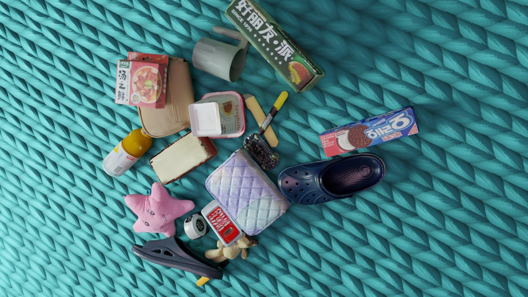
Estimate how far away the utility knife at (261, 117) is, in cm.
93.3
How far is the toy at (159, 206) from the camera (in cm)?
102.9
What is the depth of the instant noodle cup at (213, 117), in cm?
90.8
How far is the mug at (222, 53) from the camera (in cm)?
90.5
